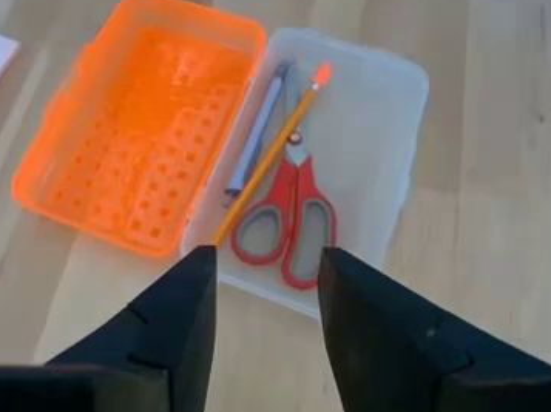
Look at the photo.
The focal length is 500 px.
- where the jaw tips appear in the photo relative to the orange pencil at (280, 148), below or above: below
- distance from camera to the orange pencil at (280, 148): 40.0 cm
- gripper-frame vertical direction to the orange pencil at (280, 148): down
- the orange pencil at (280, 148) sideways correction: right: 3.4 cm
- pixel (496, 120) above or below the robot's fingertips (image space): above
